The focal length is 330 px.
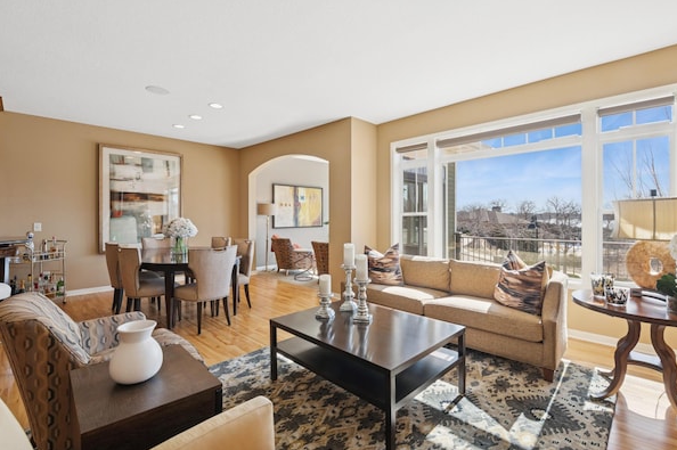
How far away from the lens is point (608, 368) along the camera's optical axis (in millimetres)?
2686

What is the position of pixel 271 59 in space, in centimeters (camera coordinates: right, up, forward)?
(-63, 157, 311)

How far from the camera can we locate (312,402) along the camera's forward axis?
226cm

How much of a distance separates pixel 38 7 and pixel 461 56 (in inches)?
133

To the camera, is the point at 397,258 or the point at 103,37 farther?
the point at 397,258

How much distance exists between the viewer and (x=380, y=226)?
16.9 ft

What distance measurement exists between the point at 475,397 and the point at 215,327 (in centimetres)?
280

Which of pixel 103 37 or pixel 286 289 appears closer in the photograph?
pixel 103 37

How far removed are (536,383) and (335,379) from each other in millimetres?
1579

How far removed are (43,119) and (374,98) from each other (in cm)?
492

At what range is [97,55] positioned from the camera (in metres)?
3.04

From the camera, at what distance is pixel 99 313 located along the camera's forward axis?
14.1 ft

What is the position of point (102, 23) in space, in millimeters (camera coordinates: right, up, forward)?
(-1822, 1559, 2546)

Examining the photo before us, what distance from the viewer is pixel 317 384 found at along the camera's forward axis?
2490 millimetres

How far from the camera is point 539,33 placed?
265 centimetres

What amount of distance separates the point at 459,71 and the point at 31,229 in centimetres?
622

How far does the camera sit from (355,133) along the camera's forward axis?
482 cm

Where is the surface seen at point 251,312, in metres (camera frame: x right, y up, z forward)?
(-1.14, -1.15, 4.35)

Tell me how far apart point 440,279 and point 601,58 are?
266 cm

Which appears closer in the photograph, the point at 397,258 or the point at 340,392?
the point at 340,392

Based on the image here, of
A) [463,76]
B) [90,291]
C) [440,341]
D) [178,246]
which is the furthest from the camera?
[90,291]

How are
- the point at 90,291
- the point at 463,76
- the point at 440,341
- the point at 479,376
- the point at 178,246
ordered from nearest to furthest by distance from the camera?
1. the point at 440,341
2. the point at 479,376
3. the point at 463,76
4. the point at 178,246
5. the point at 90,291

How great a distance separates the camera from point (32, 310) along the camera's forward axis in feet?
5.13
